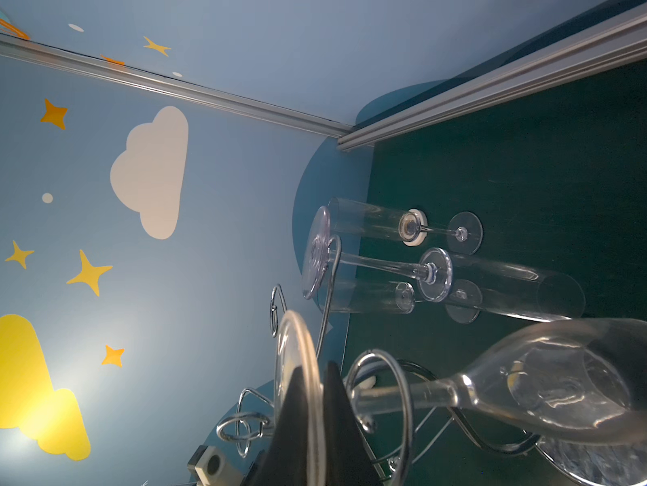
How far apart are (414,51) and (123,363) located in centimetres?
91.7

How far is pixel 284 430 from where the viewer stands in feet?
0.223

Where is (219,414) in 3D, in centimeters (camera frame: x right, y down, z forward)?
(-30.8, 46.7, 81.9)

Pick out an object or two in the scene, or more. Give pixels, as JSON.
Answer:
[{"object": "wine glass", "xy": [574, 386]}]

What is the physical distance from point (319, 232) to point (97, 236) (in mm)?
698

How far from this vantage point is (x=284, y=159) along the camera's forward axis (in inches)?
29.86

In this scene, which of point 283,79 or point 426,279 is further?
point 283,79

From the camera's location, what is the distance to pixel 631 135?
0.289 metres

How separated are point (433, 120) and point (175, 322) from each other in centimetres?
76.1

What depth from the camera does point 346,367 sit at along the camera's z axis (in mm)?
822

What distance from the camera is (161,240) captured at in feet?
2.254

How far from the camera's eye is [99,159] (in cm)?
61.1

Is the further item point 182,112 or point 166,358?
point 166,358

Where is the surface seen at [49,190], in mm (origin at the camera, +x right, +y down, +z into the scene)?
(-639, -113, 590)

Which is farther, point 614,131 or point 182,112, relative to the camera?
point 182,112

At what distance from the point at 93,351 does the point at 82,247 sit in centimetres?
25.2

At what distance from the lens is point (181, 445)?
0.796 metres

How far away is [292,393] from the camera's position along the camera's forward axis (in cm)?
8.0
